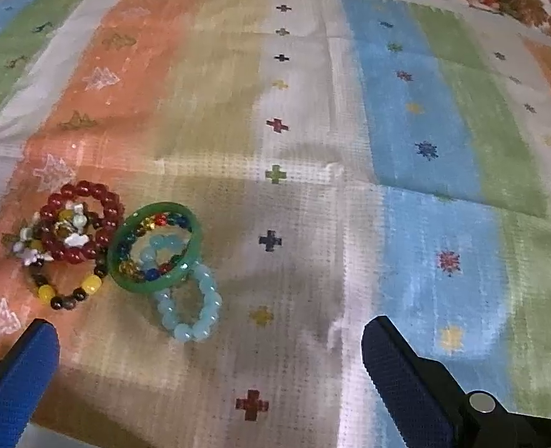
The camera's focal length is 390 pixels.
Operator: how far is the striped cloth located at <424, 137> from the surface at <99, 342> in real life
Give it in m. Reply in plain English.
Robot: 0.326 m
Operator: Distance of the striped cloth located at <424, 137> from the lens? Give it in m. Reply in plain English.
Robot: Its depth is about 0.344 m.
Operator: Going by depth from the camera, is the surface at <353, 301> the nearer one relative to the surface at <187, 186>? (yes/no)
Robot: yes
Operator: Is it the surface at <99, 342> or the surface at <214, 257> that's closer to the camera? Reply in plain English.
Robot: Should be the surface at <99, 342>.
